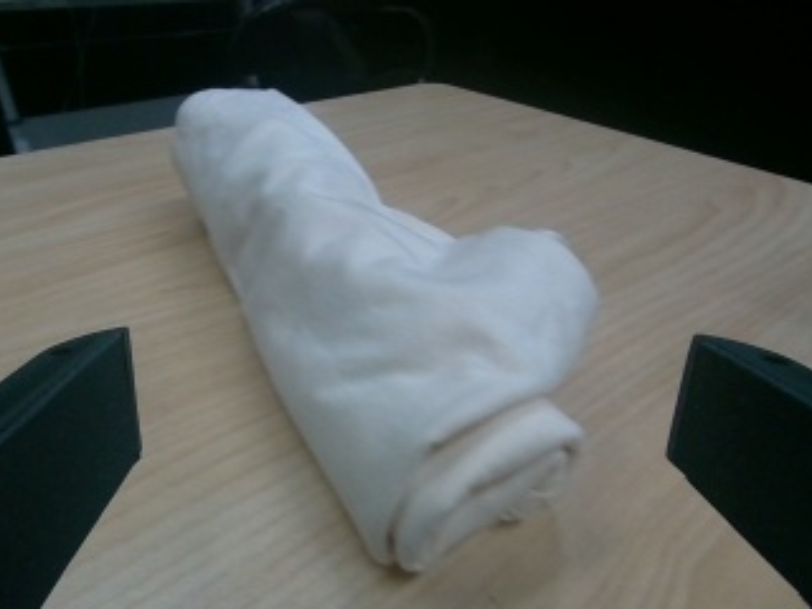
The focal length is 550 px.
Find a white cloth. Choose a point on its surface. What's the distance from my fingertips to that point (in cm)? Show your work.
Where the fingertips would meet: pixel (397, 336), depth ≈ 11.2 cm
White cloth: pixel (419, 326), depth ≈ 14.9 cm
Ahead = object depth − fingertip depth = 14.9 − 11.2 = 3.7 cm
Right of the fingertips ≈ 1.0 cm
Down from the fingertips ≈ -0.1 cm
Distance = √(ahead² + right² + down²) = √(3.7² + 1.0² + (-0.1)²) = 3.8 cm
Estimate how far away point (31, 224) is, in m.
0.308
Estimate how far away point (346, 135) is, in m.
0.445
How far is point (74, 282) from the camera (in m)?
0.257
